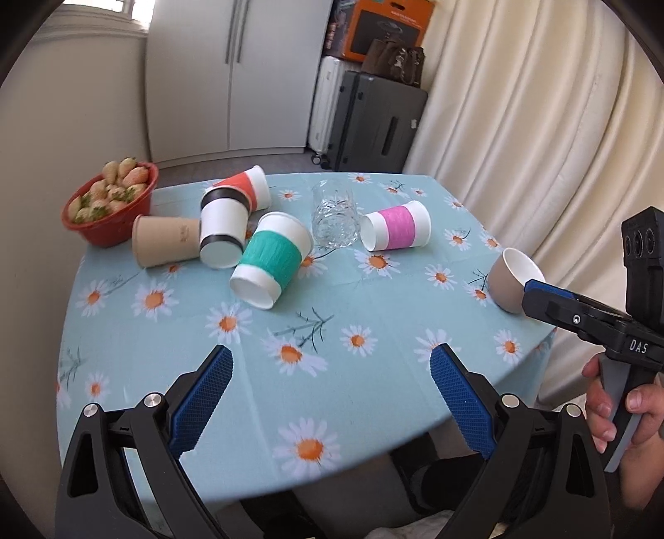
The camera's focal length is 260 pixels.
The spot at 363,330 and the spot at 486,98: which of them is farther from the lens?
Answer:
The spot at 486,98.
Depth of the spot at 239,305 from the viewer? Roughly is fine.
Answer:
28 cm.
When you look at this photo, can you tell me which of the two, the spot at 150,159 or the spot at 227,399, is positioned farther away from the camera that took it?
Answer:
The spot at 150,159.
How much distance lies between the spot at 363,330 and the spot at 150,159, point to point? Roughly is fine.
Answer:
168 cm.
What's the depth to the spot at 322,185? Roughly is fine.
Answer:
36 cm.
